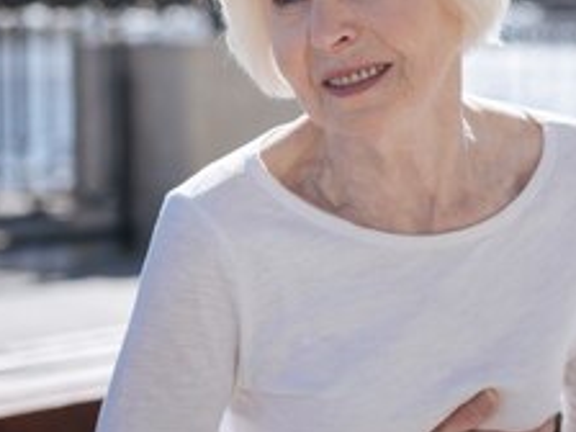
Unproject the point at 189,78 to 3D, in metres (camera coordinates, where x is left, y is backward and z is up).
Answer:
(0.50, -10.34, 0.69)

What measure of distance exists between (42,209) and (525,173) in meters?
8.38

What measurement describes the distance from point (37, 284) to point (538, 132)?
20.9 feet

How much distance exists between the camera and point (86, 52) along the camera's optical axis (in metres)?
10.7

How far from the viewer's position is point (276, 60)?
2.33 meters

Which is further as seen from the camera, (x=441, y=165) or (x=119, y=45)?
(x=119, y=45)

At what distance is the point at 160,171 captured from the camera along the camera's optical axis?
411 inches

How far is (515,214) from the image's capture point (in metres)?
2.39

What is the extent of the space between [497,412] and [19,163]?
9.18 meters

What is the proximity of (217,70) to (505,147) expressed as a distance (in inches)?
313

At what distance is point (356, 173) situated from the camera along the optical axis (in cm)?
237

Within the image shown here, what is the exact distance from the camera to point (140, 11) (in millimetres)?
11231

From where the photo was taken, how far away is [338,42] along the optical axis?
7.40 ft

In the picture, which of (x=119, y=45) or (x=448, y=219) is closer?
(x=448, y=219)

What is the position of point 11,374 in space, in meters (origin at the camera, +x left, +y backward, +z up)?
(0.62, -4.57, -0.35)

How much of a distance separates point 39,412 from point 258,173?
181 centimetres

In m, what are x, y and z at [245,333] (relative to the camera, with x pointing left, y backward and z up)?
(0.05, -2.29, -0.13)

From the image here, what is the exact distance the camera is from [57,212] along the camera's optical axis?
10514mm

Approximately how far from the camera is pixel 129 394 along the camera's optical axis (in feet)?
7.33

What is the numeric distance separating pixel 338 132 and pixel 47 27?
877 centimetres
